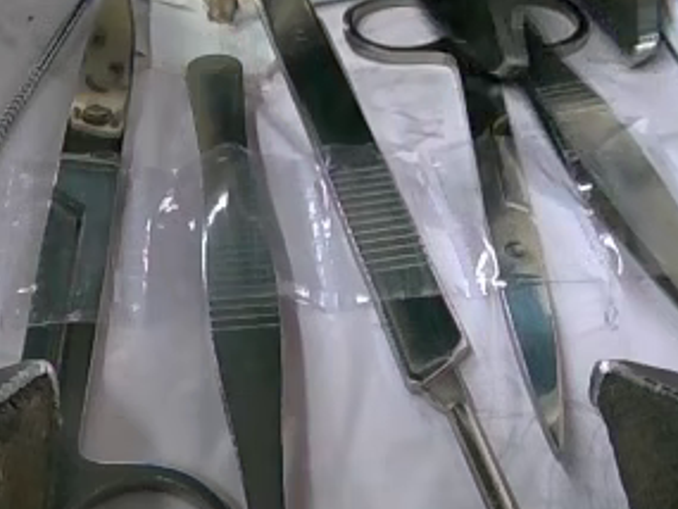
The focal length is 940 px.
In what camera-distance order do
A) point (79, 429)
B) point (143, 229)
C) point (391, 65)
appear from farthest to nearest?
point (391, 65) → point (143, 229) → point (79, 429)

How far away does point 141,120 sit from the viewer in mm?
140

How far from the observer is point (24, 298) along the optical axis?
0.365 feet

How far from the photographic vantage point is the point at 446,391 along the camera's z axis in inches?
4.25

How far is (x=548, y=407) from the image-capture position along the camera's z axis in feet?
0.35

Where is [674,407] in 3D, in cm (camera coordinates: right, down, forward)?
(2.8, 1.3, 8.2)

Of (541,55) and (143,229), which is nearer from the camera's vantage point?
(143,229)

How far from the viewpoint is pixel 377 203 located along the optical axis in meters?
0.13

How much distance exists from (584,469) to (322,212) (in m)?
0.05

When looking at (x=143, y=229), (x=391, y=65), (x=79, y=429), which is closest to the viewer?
(x=79, y=429)

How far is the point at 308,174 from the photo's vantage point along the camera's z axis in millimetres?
132

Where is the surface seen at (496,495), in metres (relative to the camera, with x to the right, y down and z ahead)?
(0.017, 0.026, 0.100)

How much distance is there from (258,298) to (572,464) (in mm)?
41

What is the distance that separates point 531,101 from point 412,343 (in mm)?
54

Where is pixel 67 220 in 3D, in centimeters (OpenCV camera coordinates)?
(-3.6, -0.5, 12.2)

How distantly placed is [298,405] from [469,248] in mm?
35

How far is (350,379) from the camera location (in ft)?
0.35

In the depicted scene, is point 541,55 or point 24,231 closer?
point 24,231

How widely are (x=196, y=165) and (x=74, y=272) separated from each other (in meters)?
0.03

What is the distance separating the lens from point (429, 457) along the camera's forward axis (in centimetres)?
10.2

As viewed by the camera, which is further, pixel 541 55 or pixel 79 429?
pixel 541 55

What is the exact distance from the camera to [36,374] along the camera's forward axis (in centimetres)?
9.7
